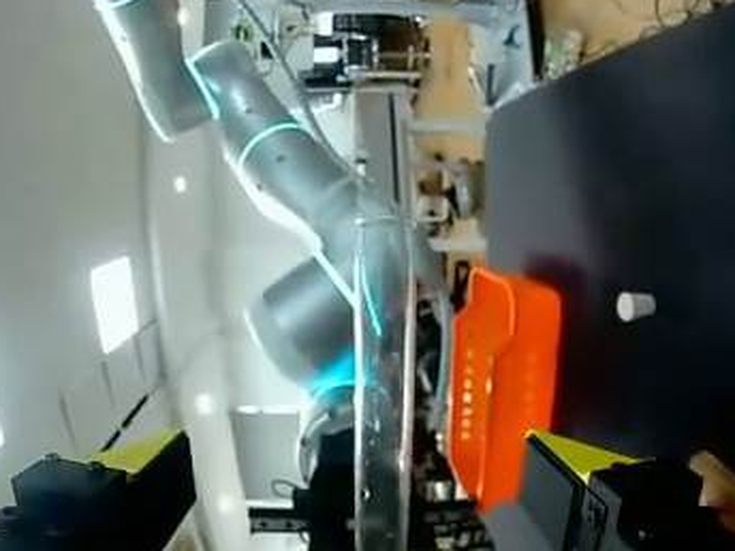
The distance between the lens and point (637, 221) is 1.1ft.
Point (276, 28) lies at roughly 6.6ft from the camera.
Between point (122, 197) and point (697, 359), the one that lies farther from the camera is point (122, 197).
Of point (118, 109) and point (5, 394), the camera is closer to point (5, 394).
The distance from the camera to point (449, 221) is 12.1ft.
